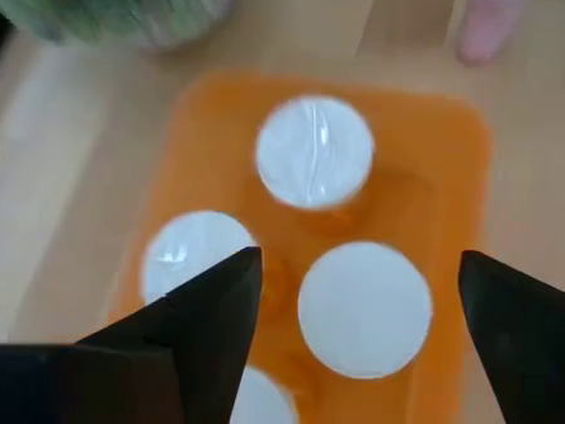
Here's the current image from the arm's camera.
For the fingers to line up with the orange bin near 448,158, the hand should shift 1.8 inches to the right.
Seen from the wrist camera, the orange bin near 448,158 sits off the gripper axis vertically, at 0.4 inches up.
